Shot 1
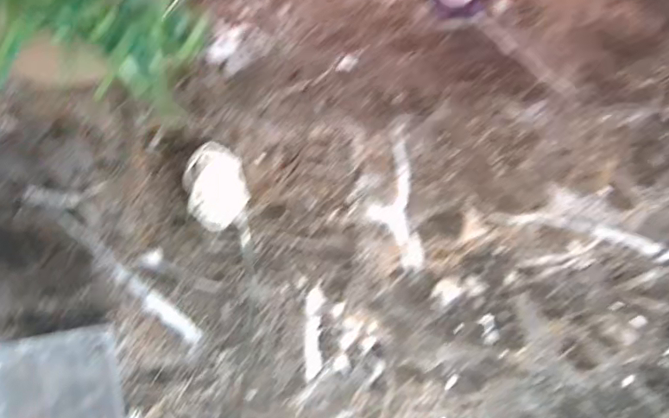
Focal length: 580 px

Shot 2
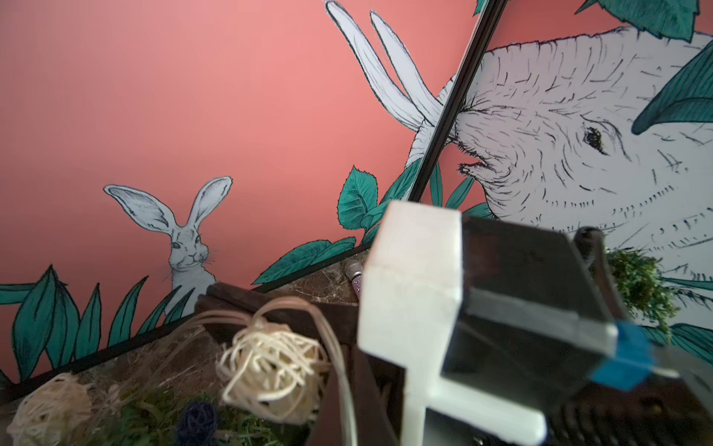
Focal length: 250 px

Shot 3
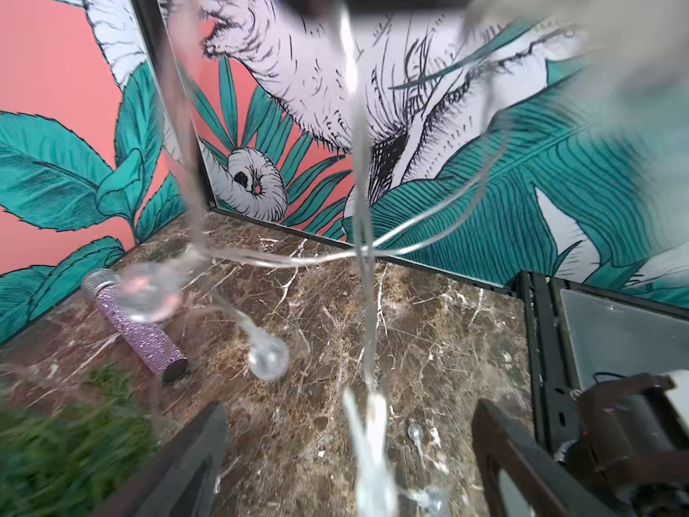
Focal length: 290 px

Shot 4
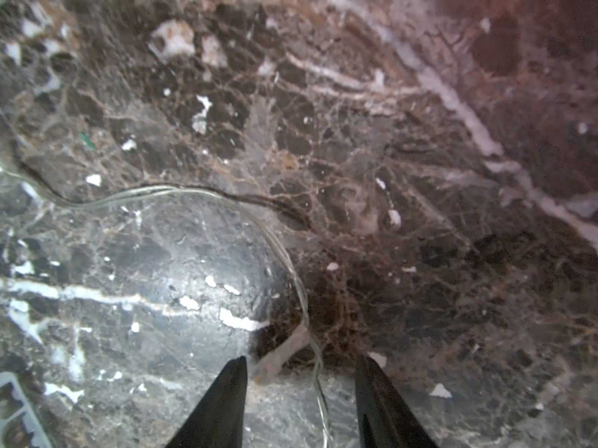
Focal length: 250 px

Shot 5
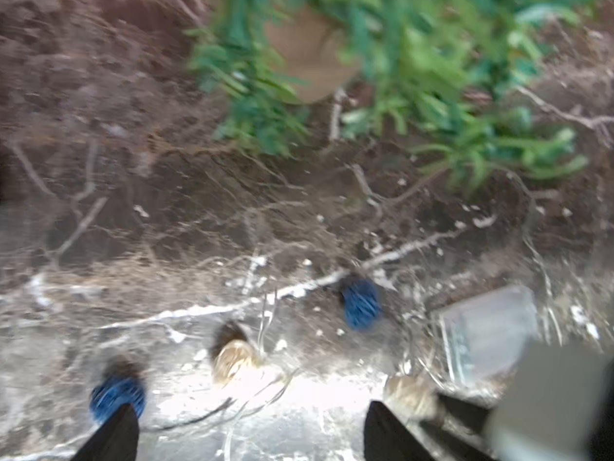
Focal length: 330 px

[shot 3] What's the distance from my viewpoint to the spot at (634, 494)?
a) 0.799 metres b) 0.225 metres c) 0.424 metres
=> b) 0.225 metres
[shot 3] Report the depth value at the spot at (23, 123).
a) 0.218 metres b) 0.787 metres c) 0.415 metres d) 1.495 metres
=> c) 0.415 metres
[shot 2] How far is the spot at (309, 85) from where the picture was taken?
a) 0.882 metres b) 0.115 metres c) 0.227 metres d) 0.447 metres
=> d) 0.447 metres
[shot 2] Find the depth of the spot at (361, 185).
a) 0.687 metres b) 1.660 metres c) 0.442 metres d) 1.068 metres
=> a) 0.687 metres
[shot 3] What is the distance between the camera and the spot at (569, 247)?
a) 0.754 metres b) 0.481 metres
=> b) 0.481 metres
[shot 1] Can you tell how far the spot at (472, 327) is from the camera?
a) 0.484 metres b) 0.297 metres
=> b) 0.297 metres
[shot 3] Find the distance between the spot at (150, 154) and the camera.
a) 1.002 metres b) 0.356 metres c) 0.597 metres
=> c) 0.597 metres
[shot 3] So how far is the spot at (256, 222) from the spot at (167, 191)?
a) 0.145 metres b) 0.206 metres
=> b) 0.206 metres
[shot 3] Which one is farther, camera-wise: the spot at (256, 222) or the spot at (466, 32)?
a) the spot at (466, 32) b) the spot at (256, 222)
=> b) the spot at (256, 222)
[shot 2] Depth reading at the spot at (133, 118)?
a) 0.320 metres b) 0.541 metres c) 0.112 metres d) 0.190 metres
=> a) 0.320 metres
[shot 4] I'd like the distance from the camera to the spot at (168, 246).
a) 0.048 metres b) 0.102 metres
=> b) 0.102 metres
